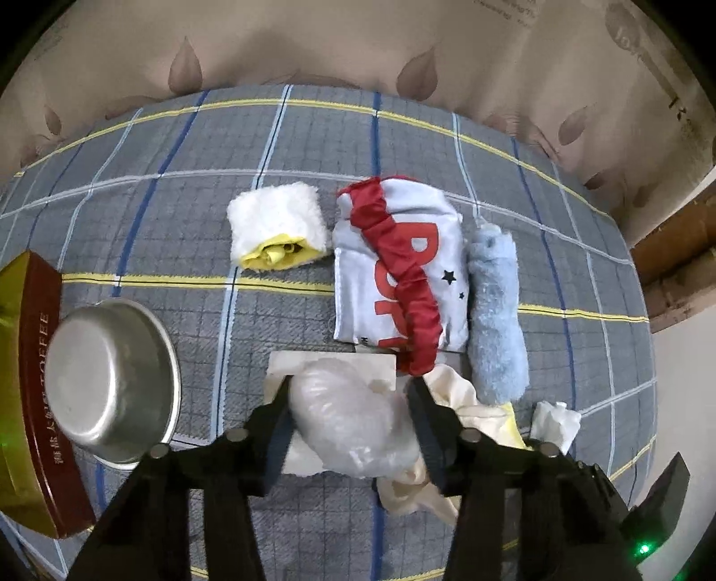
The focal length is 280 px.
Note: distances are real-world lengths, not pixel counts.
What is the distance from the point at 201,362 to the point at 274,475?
11.5cm

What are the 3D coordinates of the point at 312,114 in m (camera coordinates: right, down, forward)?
(-0.044, -0.208, 0.239)

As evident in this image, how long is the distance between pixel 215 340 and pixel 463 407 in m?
0.16

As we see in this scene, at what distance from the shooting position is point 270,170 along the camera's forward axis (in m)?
0.21

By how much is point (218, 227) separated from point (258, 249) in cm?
6.7

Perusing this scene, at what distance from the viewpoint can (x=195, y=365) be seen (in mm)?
156

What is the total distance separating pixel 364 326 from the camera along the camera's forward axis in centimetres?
16.2

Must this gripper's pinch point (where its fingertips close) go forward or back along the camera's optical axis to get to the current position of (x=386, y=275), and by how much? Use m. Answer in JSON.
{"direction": "forward", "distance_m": 0.032}

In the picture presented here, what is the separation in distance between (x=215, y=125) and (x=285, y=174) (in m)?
0.12

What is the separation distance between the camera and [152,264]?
169mm

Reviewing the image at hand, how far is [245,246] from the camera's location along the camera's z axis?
151 mm

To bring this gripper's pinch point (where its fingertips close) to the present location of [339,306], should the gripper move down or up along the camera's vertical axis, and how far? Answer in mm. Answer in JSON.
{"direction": "up", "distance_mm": 36}

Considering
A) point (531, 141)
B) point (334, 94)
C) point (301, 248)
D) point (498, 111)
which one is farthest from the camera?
point (531, 141)

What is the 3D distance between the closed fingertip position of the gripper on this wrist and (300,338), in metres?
0.06

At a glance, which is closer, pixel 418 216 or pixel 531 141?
pixel 418 216

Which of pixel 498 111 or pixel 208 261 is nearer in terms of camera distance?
pixel 208 261

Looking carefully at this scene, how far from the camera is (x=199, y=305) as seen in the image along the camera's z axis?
0.551 ft

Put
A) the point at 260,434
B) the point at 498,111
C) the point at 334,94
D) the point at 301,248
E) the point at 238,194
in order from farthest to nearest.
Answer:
the point at 498,111, the point at 334,94, the point at 238,194, the point at 301,248, the point at 260,434

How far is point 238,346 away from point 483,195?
274 millimetres

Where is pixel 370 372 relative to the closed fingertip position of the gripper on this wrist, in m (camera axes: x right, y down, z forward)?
(0.009, -0.001, 0.014)

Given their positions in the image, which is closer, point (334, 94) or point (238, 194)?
point (238, 194)

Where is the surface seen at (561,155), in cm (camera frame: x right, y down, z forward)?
(36.0, -26.5, 31.7)

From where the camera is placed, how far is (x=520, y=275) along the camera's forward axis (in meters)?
0.23

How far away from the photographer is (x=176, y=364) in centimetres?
15.3

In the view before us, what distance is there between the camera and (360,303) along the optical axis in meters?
0.16

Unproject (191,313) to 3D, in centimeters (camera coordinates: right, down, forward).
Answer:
(-11.1, 0.4, 16.5)

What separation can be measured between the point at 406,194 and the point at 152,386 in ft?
0.65
